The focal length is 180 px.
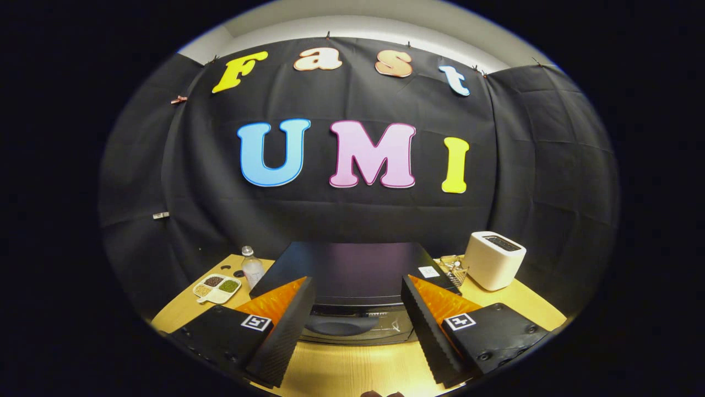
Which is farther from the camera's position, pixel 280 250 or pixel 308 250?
pixel 280 250

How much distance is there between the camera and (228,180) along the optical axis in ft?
2.119

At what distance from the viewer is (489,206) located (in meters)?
0.887

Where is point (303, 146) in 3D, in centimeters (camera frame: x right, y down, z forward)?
(-22.3, -28.0, 69.0)

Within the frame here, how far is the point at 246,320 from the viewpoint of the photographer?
0.061 metres

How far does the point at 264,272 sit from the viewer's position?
0.407 m

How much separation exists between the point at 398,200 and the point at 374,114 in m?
0.461

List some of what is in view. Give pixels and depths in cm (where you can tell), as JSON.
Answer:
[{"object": "black box-shaped toaster oven", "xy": [352, 269], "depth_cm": 31.6}, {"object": "white toaster", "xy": [494, 259], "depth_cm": 40.3}, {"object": "wooden table", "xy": [352, 369]}, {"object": "water bottle", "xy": [253, 267]}]

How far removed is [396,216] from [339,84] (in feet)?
2.492

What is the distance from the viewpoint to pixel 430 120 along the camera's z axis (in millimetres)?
749

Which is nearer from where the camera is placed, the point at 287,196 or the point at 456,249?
the point at 287,196

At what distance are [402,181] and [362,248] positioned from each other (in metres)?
0.476

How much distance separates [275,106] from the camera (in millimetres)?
628

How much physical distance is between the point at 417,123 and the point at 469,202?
1.796 ft

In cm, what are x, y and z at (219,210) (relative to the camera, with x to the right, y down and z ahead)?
(-62.9, 2.3, 64.7)

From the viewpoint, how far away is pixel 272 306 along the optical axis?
0.088m

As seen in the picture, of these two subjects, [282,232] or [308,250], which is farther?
[282,232]

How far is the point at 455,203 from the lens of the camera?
83.7cm
